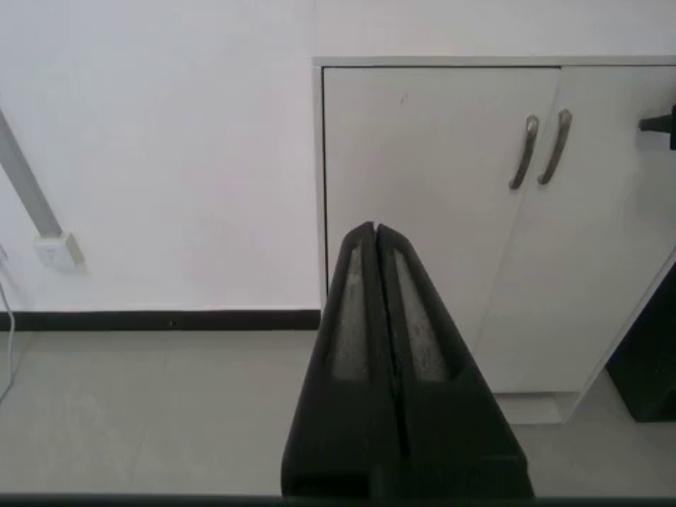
In the real scene, the cabinet at pixel (437, 211) and pixel (602, 352) are separated by 53.2 cm, point to point.
The cabinet at pixel (437, 211) sits 66.7 cm from the camera.
The distance from the camera to pixel (231, 31) is 80.4 cm.
The estimated distance from pixel (551, 62) to pixel (658, 428) is 103.6 cm.
The vector from pixel (487, 313) to pixel (642, 318) has a length of 51.3 cm.
The distance from pixel (2, 371) to pixel (231, 31) is 107.9 cm.
